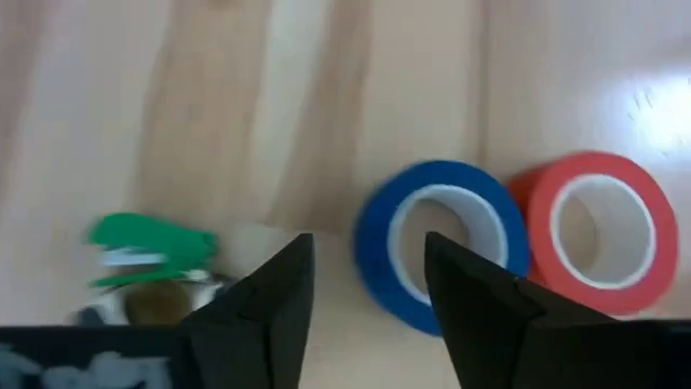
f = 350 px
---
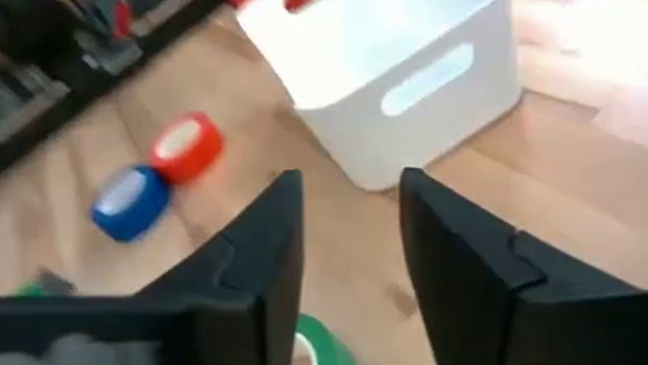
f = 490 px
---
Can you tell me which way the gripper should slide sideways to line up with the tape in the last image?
left
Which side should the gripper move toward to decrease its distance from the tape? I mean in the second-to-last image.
right
